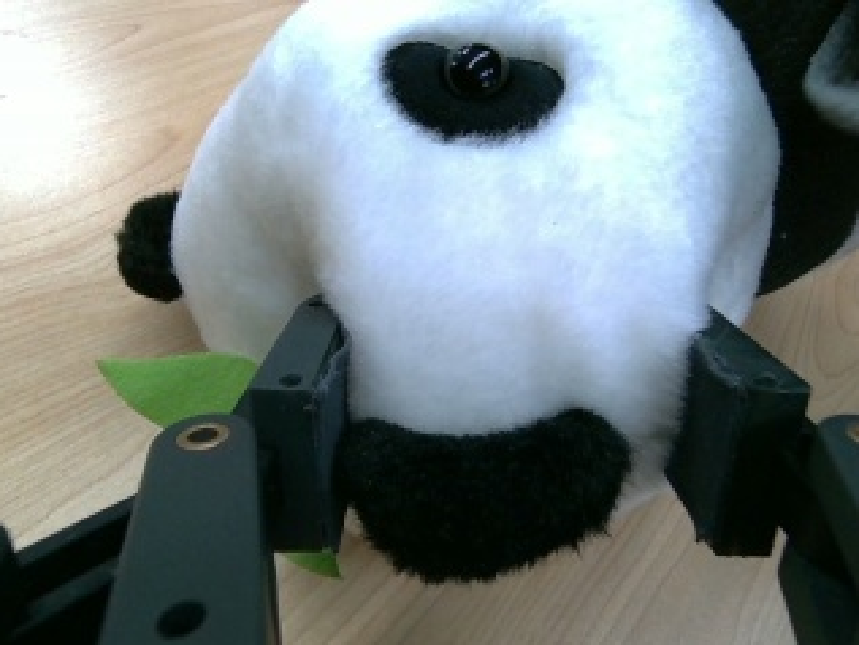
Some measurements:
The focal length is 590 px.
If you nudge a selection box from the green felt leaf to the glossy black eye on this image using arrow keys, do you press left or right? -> Right.
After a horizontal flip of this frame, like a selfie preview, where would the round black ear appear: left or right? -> Right.
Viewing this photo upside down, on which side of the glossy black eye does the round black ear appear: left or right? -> Right.
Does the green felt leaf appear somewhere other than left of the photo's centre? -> No.
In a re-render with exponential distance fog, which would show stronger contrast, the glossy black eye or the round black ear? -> The glossy black eye.
